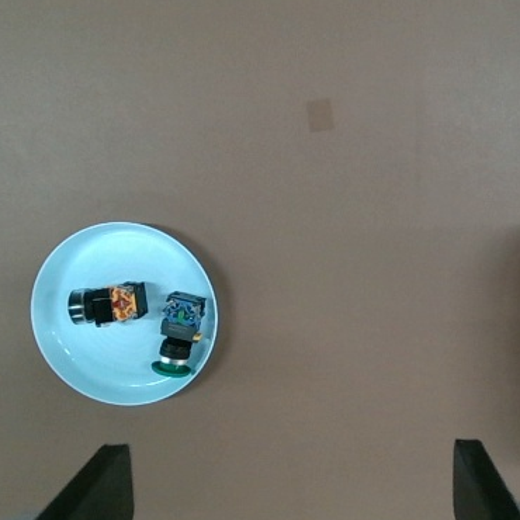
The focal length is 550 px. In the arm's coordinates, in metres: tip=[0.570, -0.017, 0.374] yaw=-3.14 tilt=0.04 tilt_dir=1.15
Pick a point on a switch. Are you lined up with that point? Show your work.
Switch: at (110, 302)
Where the gripper would land: (327, 260)
Error right in the image ≈ -0.207 m
Error up in the image ≈ -0.033 m
Image right, in the arm's axes = (cos(yaw), sin(yaw)) = (cos(-3.14), sin(-3.14)) = (-1.000, -0.002)
Image up, in the arm's axes = (-sin(yaw), cos(yaw)) = (0.002, -1.000)
Move = error right · image right + error up · image up = -0.207 · (-1.000, -0.002) + (-0.033) · (0.002, -1.000) = (0.207, 0.033) m
Target = tip + move = (0.570, -0.017) + (0.207, 0.033) = (0.777, 0.016) m
Distance to move = √(0.207² + 0.033²) = 0.210 m
Lined up (within 0.02 m)? 0.210 ≥ 0.02, so no
